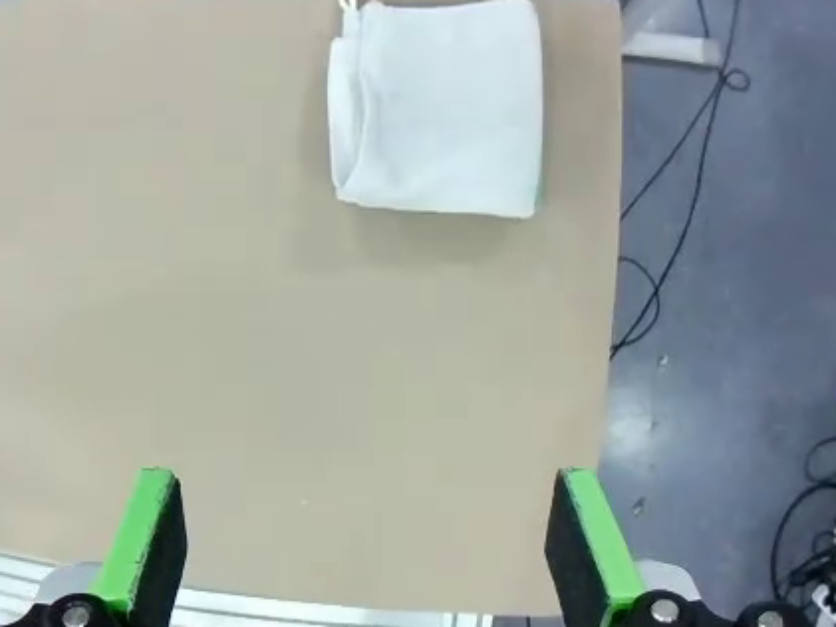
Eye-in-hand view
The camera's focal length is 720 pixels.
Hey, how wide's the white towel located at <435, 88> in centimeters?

17.9 centimeters

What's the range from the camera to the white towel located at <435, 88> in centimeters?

58.4 centimeters

